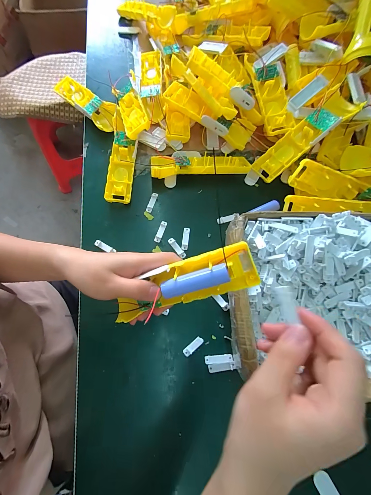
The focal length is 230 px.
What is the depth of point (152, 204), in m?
0.382
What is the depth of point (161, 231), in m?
0.366
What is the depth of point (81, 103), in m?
0.417
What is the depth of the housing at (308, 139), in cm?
35.8
